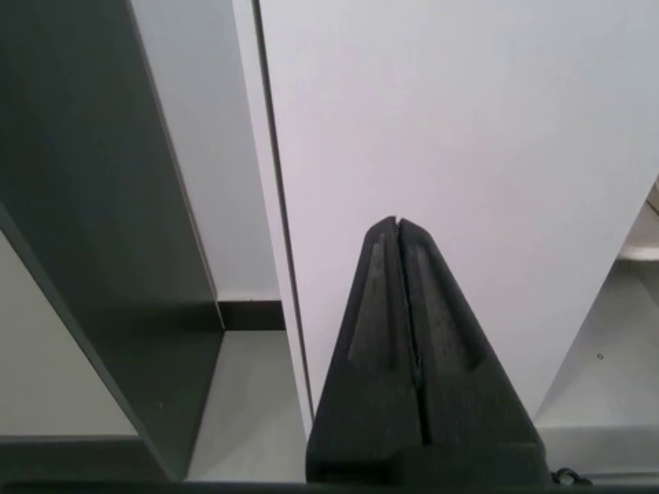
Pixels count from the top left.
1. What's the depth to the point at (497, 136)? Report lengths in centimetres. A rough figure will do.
I'd estimate 26 centimetres.
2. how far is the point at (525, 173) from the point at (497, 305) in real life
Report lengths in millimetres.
Looks like 123 millimetres.
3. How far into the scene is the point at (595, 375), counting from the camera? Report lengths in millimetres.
Around 530 millimetres.
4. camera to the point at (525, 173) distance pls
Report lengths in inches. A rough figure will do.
11 inches from the camera.
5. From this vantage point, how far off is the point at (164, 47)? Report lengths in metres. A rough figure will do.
The point at (164, 47) sits about 0.49 metres away.
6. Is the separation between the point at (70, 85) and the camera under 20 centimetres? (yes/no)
no
